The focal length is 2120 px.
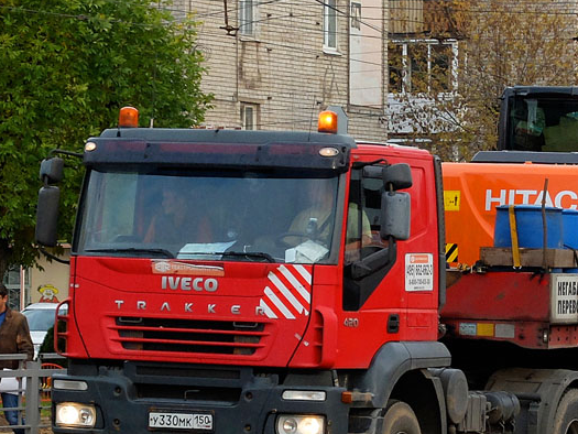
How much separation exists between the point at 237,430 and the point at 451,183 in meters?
4.80

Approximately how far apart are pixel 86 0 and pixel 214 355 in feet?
89.4

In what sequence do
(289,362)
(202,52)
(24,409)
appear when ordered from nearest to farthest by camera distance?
(289,362) < (24,409) < (202,52)

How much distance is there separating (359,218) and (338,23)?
4047 cm

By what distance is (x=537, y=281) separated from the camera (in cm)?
1718

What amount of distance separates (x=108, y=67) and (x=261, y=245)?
89.3 feet

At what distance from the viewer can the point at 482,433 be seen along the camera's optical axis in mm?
16681

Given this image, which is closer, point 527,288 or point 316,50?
point 527,288

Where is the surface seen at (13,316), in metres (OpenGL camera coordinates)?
(-2.82, -1.02, -21.88)

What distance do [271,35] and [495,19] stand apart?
18.5ft

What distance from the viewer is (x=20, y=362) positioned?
21355mm

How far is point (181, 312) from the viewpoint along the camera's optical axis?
14851 mm

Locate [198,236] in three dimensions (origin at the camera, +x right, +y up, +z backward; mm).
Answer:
(-635, -136, -14956)

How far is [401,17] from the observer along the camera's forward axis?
61.3 m

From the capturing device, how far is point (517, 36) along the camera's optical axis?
52.5 metres

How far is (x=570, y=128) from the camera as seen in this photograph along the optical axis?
20946mm

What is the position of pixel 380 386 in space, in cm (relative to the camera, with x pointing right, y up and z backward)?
(65, -120, -1504)

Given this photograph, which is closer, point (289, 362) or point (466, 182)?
point (289, 362)

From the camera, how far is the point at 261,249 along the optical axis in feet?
48.5

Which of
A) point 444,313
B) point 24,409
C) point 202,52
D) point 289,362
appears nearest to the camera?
point 289,362

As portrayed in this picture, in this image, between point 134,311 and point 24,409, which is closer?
point 134,311

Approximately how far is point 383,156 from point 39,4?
2652cm

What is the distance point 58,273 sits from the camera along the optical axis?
5651 cm
